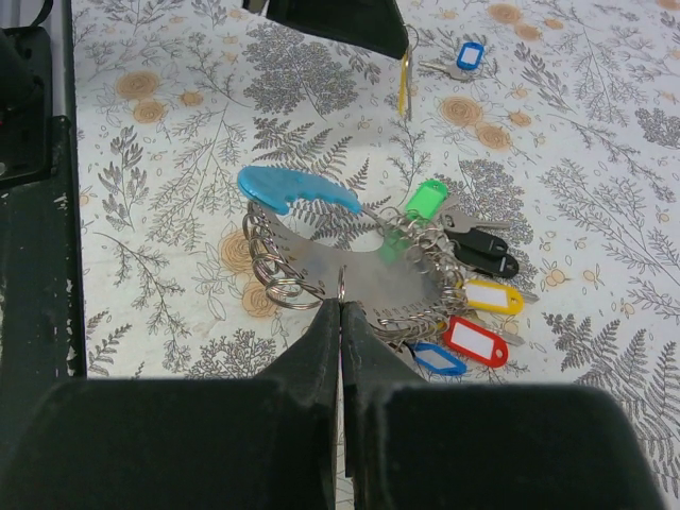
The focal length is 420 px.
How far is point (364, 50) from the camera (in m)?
0.424
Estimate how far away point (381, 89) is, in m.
0.395
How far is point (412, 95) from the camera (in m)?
0.393
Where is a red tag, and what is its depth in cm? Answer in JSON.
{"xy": [469, 339], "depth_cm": 27.3}
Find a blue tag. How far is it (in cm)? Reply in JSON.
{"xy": [432, 356], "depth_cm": 25.8}
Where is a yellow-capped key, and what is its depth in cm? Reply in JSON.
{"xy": [490, 296], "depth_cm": 28.6}
